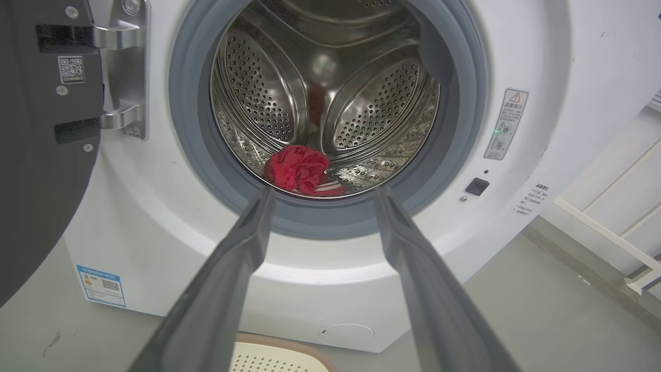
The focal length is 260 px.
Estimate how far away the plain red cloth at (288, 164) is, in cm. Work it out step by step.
Real size ≈ 11.3 cm
Edges: (270, 158), (321, 177)
Size in the image = √((321 - 270)² + (177 - 158)²) = 54 px
Depth = focal length × real size / size in the image = 260 × 11.3 / 54 = 54.4 cm
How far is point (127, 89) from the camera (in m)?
0.25
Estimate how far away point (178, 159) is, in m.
0.30
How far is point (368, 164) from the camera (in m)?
0.69
